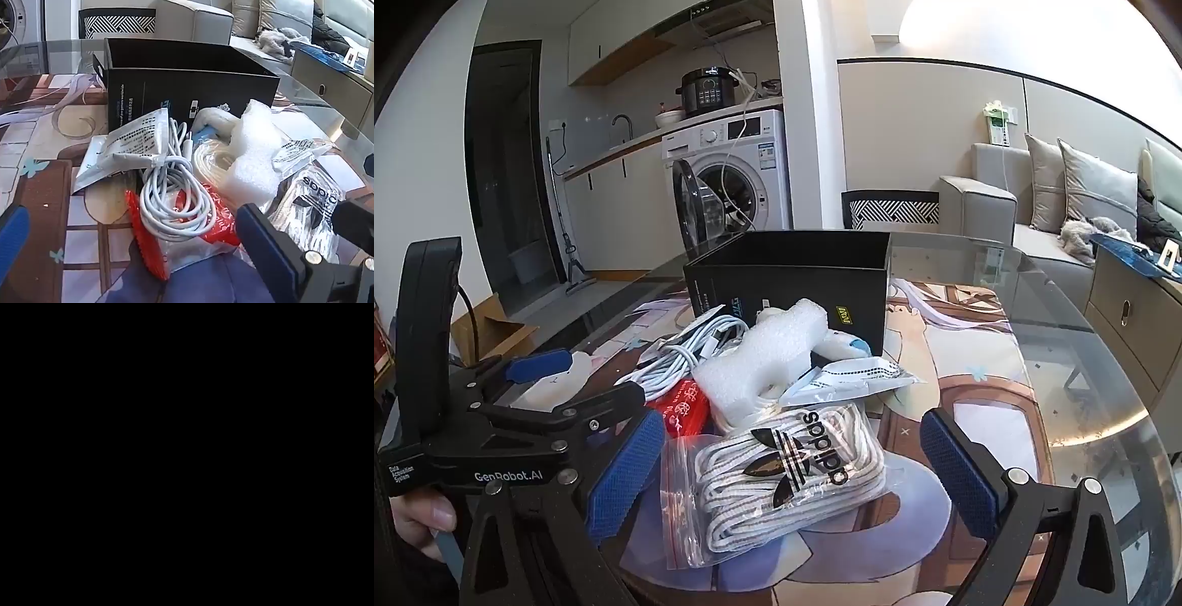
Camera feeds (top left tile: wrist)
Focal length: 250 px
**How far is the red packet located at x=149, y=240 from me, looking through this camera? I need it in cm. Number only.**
13.3

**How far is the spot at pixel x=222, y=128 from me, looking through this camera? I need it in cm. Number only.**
22.0

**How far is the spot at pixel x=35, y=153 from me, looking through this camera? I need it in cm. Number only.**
19.0

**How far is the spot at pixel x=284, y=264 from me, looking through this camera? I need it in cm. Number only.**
7.2

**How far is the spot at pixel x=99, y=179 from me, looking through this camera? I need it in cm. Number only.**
17.1

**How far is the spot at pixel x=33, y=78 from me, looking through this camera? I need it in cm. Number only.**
31.2

